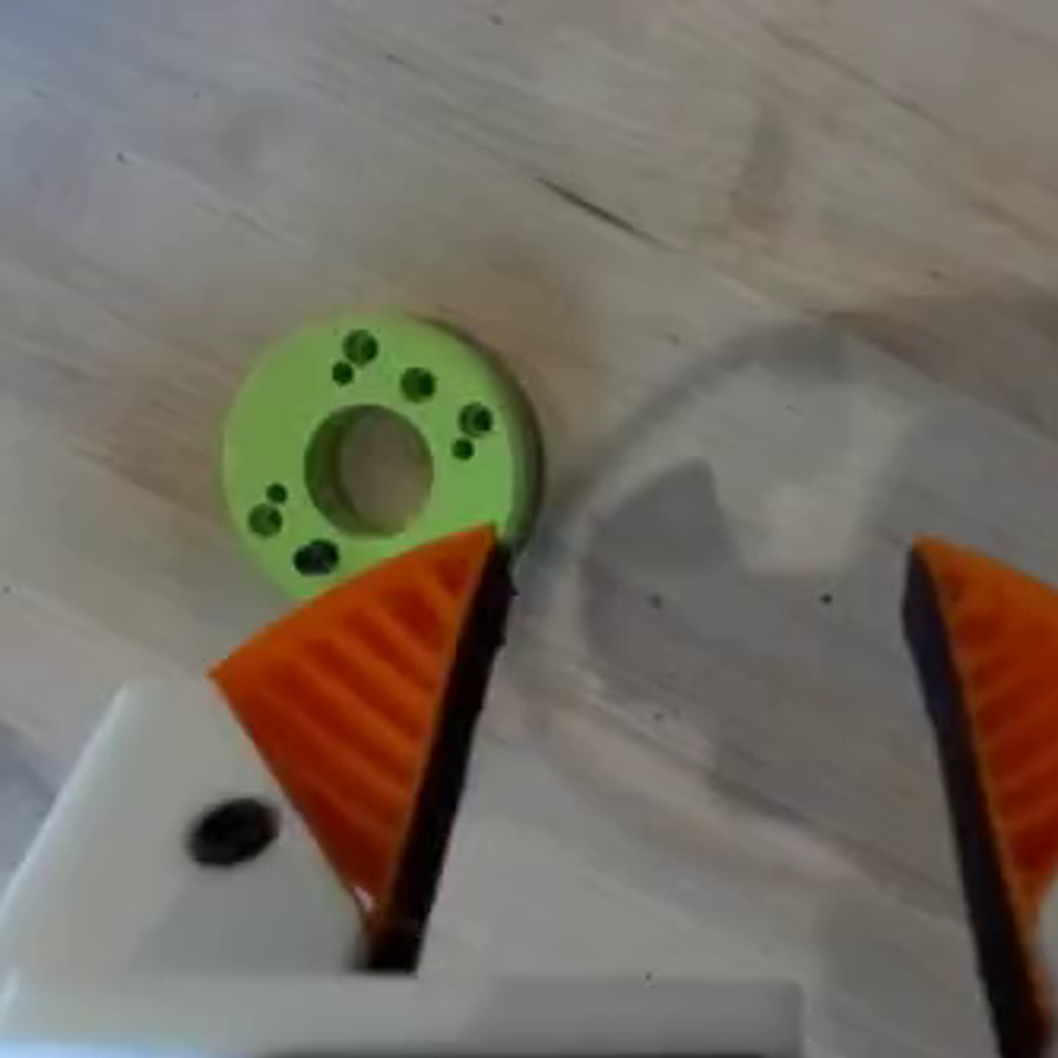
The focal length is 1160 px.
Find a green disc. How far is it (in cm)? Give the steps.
Pixel: (375, 362)
Endpoints: (223, 481), (528, 407)
Span in pixels = √((528 - 223)² + (481 - 407)²) = 314 px
Physical span ≈ 9.0 cm
Depth = focal length · physical span / span in pixels = 1160 · 9.0 / 314 = 33.2 cm
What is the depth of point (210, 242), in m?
0.346
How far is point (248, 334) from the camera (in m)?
0.347
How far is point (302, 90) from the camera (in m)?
0.338
